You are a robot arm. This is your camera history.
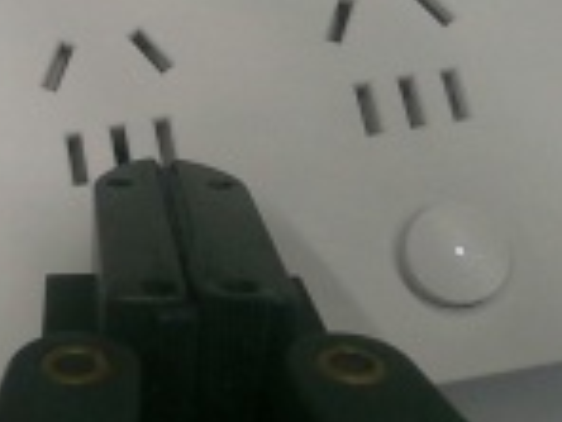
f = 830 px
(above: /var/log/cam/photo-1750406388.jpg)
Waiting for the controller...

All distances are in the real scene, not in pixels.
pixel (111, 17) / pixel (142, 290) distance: 0.056 meters
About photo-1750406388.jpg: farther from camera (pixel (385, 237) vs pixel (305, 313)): Pixel (385, 237)
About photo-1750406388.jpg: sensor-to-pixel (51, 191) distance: 0.109 meters
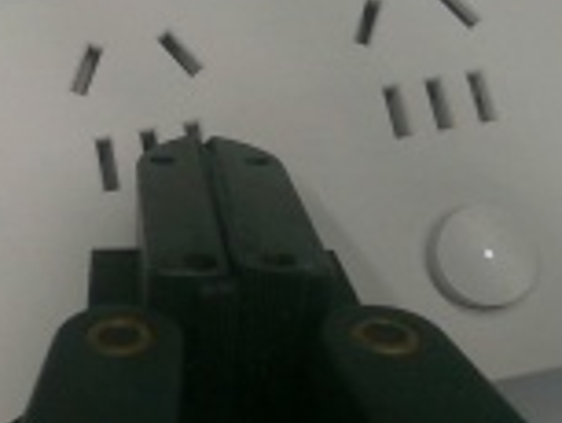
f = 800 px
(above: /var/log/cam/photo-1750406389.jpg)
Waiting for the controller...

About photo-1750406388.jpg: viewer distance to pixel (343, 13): 0.126 meters
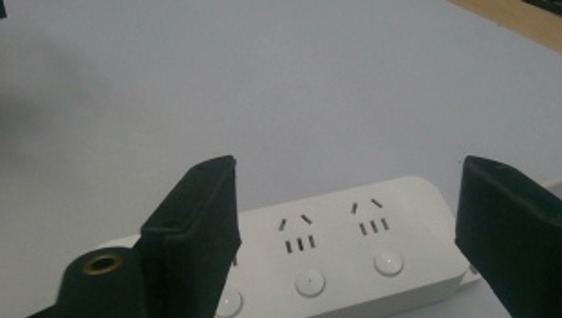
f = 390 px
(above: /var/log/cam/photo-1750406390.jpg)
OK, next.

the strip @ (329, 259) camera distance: 0.203 meters
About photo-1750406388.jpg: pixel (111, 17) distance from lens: 0.116 meters
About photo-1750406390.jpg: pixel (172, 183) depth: 0.281 meters
